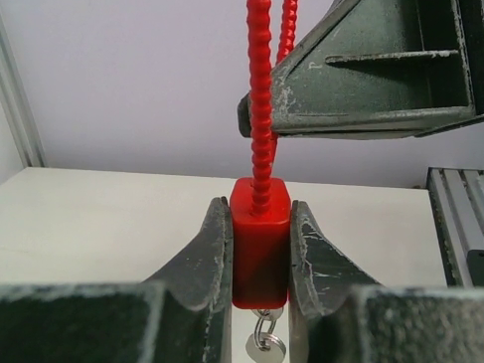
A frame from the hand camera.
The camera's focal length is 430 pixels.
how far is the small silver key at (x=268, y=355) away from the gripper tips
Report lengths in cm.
5.1
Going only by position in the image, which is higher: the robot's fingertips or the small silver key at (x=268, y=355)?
the robot's fingertips
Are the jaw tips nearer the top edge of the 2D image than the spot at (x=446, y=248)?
yes
